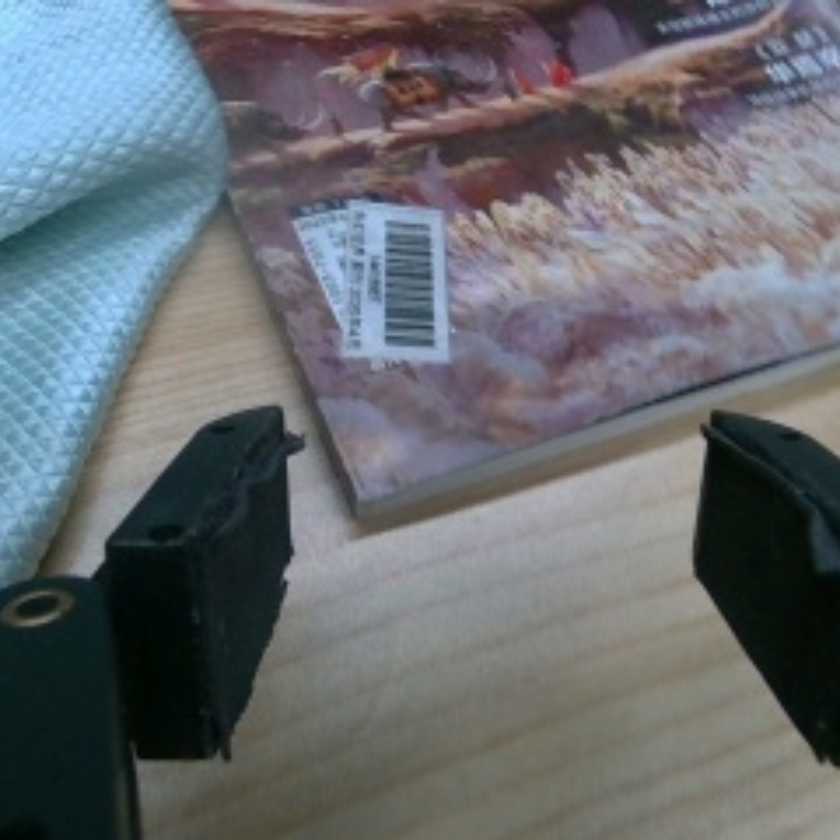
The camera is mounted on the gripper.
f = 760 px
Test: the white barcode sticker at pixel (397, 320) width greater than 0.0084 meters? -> Yep.
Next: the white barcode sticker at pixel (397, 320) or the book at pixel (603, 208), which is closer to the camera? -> The white barcode sticker.
